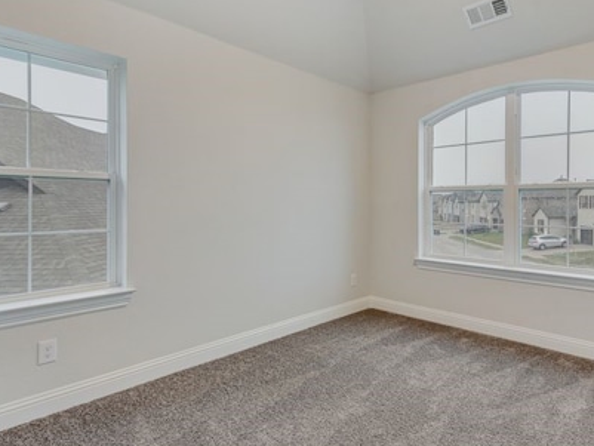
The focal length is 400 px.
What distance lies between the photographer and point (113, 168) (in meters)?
2.61

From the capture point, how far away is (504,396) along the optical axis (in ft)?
7.07

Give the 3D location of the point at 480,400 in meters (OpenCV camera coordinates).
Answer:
(1.03, 0.99, 2.13)

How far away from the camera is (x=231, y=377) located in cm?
266

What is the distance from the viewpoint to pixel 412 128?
3.58 meters

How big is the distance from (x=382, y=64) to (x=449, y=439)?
2937 millimetres

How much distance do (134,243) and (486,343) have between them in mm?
2563

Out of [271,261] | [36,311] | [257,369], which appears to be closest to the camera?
[36,311]

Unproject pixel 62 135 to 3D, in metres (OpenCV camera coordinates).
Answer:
(-1.26, -0.49, 2.45)

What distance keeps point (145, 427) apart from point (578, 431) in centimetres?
210

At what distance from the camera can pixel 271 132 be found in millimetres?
3192

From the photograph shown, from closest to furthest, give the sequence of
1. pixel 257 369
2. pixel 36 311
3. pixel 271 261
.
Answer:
pixel 36 311 → pixel 257 369 → pixel 271 261

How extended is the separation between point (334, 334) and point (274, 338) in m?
0.48

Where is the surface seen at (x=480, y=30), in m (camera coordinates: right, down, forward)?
(1.35, -1.42, 2.70)

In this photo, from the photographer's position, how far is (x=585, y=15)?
226cm

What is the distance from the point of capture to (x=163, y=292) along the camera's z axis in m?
2.73

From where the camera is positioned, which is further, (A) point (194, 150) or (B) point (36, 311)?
(A) point (194, 150)

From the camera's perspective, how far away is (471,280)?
10.5 ft

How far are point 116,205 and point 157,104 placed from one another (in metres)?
0.66

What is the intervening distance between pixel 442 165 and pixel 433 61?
3.01 feet

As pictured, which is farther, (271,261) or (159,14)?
(271,261)

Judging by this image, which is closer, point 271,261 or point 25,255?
point 25,255

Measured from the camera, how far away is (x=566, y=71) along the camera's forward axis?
2.53 metres
